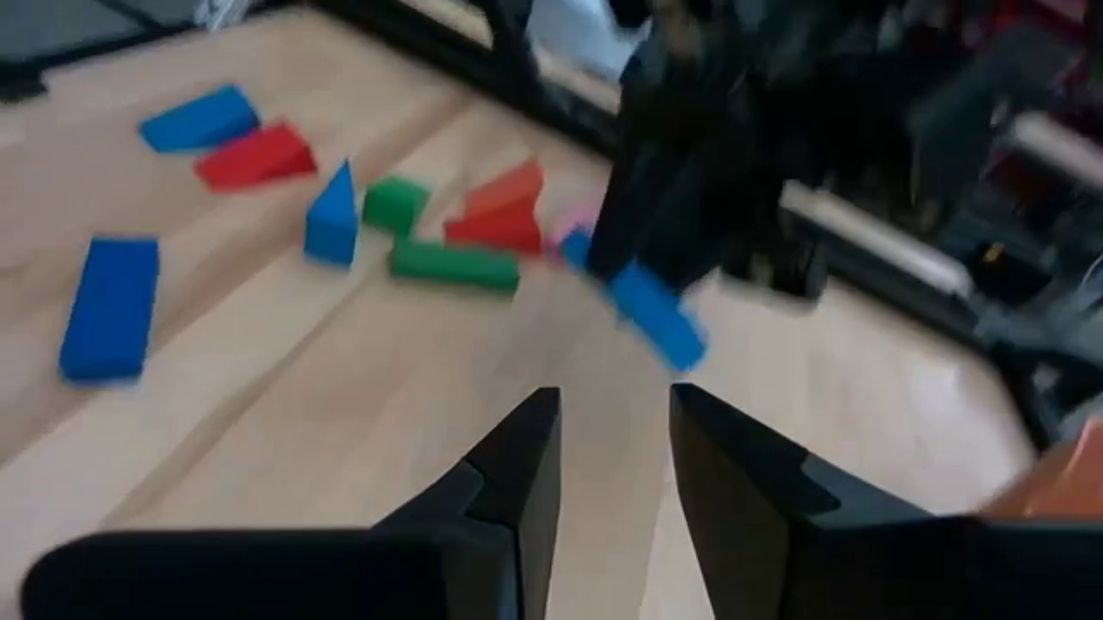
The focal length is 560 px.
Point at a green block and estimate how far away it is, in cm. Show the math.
Pixel: (397, 198)
Endpoints: (366, 195), (419, 213)
Size in the image = sqrt((419 - 366)^2 + (213 - 195)^2) = 56 px
Real size: about 3.2 cm
Distance from the camera = focal length * real size / size in the image = 560 * 3.2 / 56 = 32.0 cm
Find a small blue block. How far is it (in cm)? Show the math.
Pixel: (216, 119)
Endpoints: (152, 146), (250, 103)
Size in the image = sqrt((250 - 152)^2 + (146 - 103)^2) = 107 px
Real size: about 5.9 cm
Distance from the camera = focal length * real size / size in the image = 560 * 5.9 / 107 = 30.9 cm
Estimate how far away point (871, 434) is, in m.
0.384
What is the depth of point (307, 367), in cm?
25.8
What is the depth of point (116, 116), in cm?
32.0
